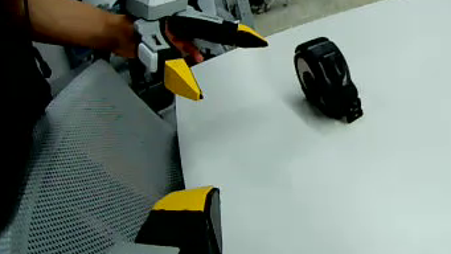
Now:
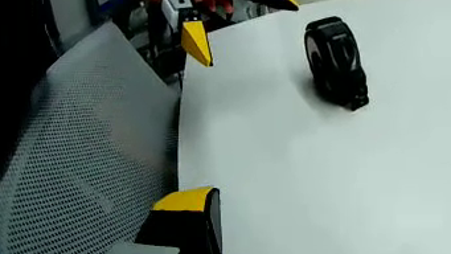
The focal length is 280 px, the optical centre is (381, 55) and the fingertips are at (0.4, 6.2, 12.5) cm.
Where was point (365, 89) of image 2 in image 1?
[358, 102]
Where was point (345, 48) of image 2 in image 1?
[336, 65]
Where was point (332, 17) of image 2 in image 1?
[319, 38]
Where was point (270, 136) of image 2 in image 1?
[273, 156]
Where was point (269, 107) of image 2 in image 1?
[265, 129]
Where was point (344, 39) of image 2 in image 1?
[334, 56]
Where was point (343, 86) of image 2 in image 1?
[336, 101]
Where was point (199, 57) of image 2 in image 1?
[185, 93]
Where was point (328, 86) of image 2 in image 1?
[323, 102]
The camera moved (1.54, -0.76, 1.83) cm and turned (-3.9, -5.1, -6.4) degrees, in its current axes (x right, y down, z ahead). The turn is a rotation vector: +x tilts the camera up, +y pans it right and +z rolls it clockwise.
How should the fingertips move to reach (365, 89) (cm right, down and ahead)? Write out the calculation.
In image 1: (358, 102)
Lens distortion: small
Corrected for the turn = (358, 102) rotated by (3.9, 5.1, 6.4) degrees = (379, 81)
Disparity in x = 379 − 365 = 14 px
Pixels from centre = 379 − 381 = -2 px
Depth = (focal length × move right − pixels from centre × move ahead) ÷ disparity = (280 × 1.54 − (-2) × 1.83) ÷ 14 = (431.2 − (-3.66)) ÷ 14 = 434.86 ÷ 14 = 31.1 cm
Right of the camera = (x − centre x) × depth ÷ focal length = (365 − 381) × 31.1 ÷ 280 = -1.8 cm
Down from the camera = (y − centre y) × depth ÷ focal length = (89 − 55) × 31.1 ÷ 280 = 3.8 cm
Offset = (right, down, depth) − fingertips = (-1.8, 3.8, 31.1) − (0.4, 6.2, 12.5) = (-2.2, -2.4, 18.6) cm
If I closed now, would that point be between the fingertips? no
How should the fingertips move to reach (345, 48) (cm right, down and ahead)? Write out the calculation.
In image 1: (336, 65)
Lens distortion: too large to triangulate
Depth by eye ≈ 30.3 cm
Right of the camera = (x − centre x) × depth ÷ focal length = (345 − 381) × 30.3 ÷ 280 = -3.9 cm
Down from the camera = (y − centre y) × depth ÷ focal length = (48 − 55) × 30.3 ÷ 280 = -0.8 cm
Offset = (right, down, depth) − fingertips = (-3.9, -0.8, 30.3) − (0.4, 6.2, 12.5) = (-4.3, -7.0, 17.8) cm
If I closed now, would that point be between the fingertips? no
